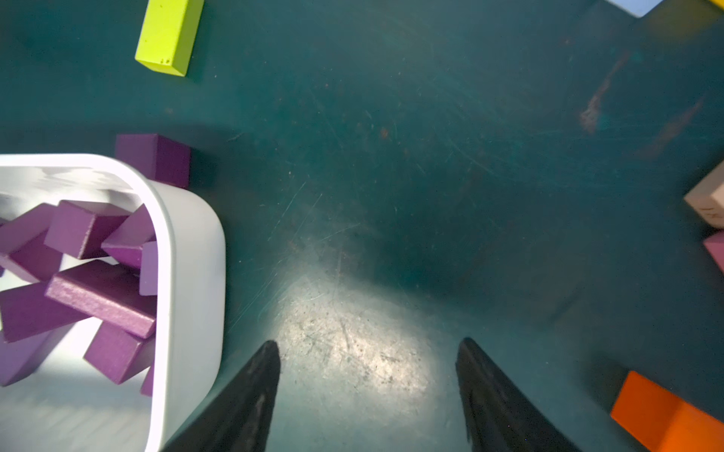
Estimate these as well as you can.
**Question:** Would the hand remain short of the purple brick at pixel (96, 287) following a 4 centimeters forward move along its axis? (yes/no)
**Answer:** Yes.

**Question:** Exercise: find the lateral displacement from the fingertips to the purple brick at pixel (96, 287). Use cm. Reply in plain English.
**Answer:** It comes to 16.2 centimeters left.

